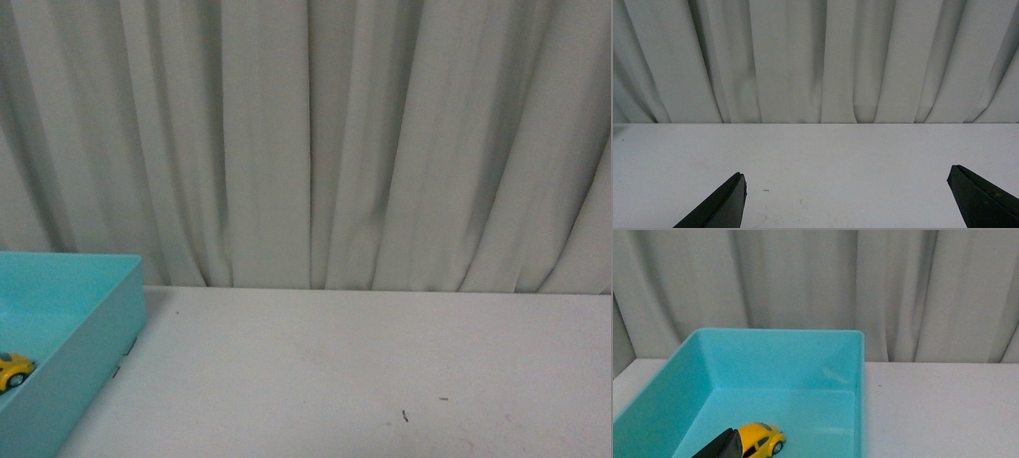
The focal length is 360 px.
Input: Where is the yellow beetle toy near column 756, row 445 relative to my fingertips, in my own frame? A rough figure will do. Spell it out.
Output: Ten centimetres to the left, twenty centimetres down, twenty centimetres forward
